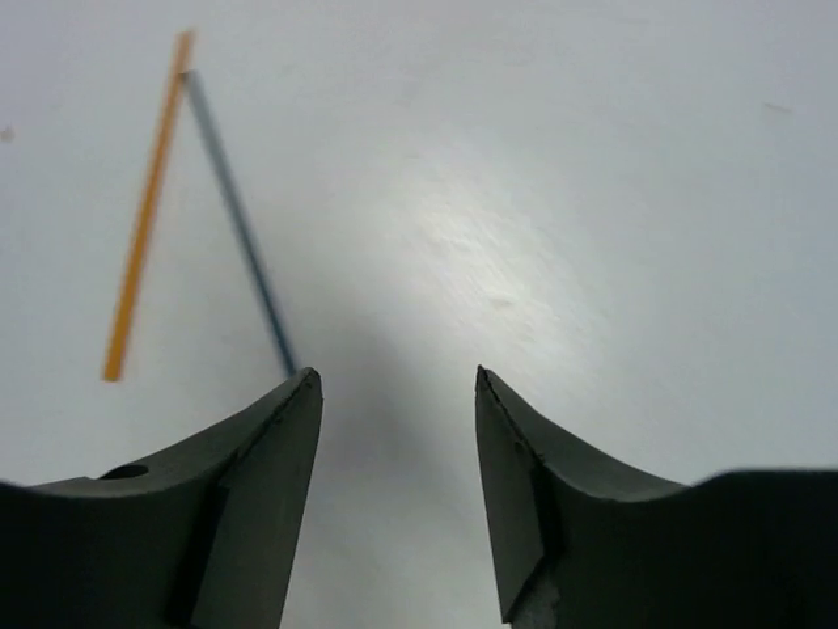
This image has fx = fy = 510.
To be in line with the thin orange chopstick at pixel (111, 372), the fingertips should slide 154 mm to the left.
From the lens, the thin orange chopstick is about 264 mm away.
